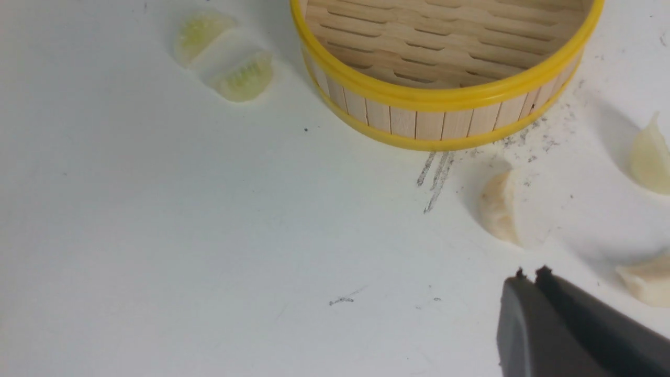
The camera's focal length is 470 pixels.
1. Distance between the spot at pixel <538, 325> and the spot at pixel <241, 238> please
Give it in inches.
Approx. 11.2 inches.
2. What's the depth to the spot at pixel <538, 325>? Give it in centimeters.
Approx. 8.9 centimeters.
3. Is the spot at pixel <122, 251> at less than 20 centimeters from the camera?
No.
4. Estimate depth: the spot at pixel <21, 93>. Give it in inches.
Approx. 17.2 inches.
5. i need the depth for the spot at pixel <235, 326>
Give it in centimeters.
Approx. 32.3 centimeters.
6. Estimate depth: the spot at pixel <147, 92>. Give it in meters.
Approx. 0.417 meters.
